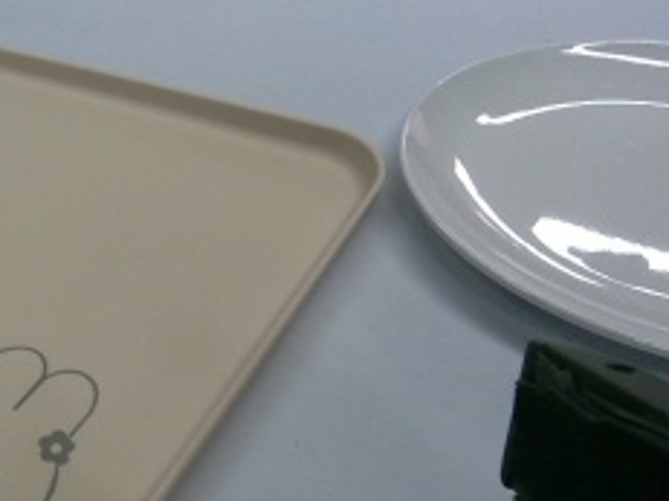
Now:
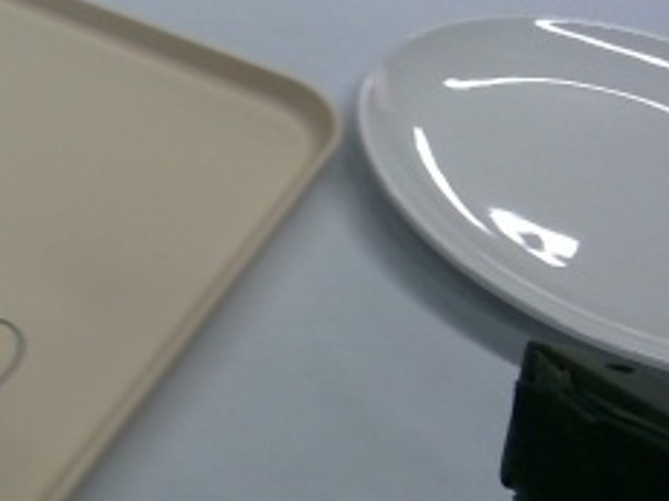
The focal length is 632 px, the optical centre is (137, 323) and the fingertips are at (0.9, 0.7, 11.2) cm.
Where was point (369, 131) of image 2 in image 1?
[411, 171]
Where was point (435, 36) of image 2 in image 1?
[468, 74]
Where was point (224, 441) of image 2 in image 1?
[289, 470]
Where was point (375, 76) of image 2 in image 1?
[413, 119]
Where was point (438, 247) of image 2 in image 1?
[488, 272]
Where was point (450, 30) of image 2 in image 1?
[482, 67]
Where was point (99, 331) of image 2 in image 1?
[166, 375]
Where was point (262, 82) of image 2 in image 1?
[305, 135]
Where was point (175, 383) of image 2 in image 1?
[239, 419]
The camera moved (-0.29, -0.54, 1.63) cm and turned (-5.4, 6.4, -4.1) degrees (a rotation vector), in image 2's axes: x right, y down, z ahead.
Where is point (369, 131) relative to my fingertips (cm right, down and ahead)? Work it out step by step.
Same point in image 1: (411, 171)
Lens distortion: small
Without the rotation = (411, 171) rotated by (5.4, -6.4, 4.1) degrees = (348, 132)
Parallax in x = 348 − 369 = -21 px
Pixels from centre = 348 − 137 = 211 px
Depth = (focal length × move right − pixels from centre × move ahead) ÷ parallax = (632 × (-0.29) − 211 × 1.63) ÷ (-21) = (-183.28 − 343.93) ÷ (-21) = -527.21 ÷ (-21) = 25.1 cm
Right of the camera = (x − centre x) × depth ÷ focal length = (369 − 137) × 25.1 ÷ 632 = 9.2 cm
Down from the camera = (y − centre y) × depth ÷ focal length = (131 − 323) × 25.1 ÷ 632 = -7.6 cm
From the fingertips = (right, down, depth) − fingertips = (9.2, -7.6, 25.1) − (0.9, 0.7, 11.2) = (8.3, -8.3, 13.9) cm
If I closed now, would that point be between the fingertips? no
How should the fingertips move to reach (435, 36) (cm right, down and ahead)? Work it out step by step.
Same point in image 1: (468, 74)
Lens distortion: small
Without the rotation = (468, 74) rotated by (5.4, -6.4, 4.1) degrees = (412, 40)
Parallax in x = 412 − 435 = -23 px
Pixels from centre = 412 − 137 = 275 px
Depth = (focal length × move right − pixels from centre × move ahead) ÷ parallax = (632 × (-0.29) − 275 × 1.63) ÷ (-23) = (-183.28 − 448.25) ÷ (-23) = -631.53 ÷ (-23) = 27.5 cm
Right of the camera ≈ 13.1 cm
Down from the camera ≈ -12.6 cm
From the fingertips = (right, down, depth) − fingertips = (13.1, -12.6, 27.5) − (0.9, 0.7, 11.2) = (12.2, -13.3, 16.3) cm
If I closed now, would that point be between the fingertips? no
